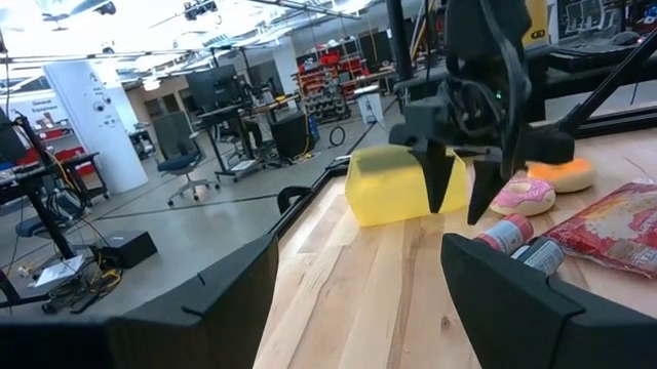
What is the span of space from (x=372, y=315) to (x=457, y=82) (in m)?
0.248

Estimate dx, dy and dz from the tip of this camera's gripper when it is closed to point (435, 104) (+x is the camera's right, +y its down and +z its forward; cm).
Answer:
(8.7, -9.7, 19.9)

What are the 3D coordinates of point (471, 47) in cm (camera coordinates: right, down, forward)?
(11.4, -11.4, 26.8)

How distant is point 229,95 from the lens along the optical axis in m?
4.542

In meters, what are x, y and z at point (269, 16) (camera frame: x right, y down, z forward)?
(-1.012, -2.794, 5.405)

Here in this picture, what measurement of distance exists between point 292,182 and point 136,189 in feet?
11.308

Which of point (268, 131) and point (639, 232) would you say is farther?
point (268, 131)

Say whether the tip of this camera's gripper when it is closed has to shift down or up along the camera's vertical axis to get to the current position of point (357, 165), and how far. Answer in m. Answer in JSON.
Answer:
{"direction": "up", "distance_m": 0.063}

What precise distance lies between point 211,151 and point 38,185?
2.795 metres

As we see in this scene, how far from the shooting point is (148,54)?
5.251 metres

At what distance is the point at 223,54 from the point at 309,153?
2240 millimetres

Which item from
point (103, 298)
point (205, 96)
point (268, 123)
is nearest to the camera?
point (103, 298)

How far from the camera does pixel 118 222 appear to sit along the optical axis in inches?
170.94

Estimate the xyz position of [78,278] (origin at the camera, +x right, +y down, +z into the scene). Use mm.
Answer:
(-2154, 774, 2802)

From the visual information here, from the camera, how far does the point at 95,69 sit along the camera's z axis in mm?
5051

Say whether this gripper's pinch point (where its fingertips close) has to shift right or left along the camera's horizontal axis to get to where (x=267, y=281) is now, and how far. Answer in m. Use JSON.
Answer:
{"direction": "left", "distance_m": 0.028}

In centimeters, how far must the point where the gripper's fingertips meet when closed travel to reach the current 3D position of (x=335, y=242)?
41.3

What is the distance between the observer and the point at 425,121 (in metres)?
0.317

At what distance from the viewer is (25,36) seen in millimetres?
4682

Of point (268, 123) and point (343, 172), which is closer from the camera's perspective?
point (343, 172)

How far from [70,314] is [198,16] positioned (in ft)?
15.198

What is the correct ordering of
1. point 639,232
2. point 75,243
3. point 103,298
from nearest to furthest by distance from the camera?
1. point 639,232
2. point 103,298
3. point 75,243

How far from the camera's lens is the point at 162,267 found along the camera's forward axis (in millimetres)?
2752

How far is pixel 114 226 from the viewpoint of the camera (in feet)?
13.935

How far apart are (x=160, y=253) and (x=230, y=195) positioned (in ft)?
4.170

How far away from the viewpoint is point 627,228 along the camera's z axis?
0.332 m

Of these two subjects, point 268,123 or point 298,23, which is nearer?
point 268,123
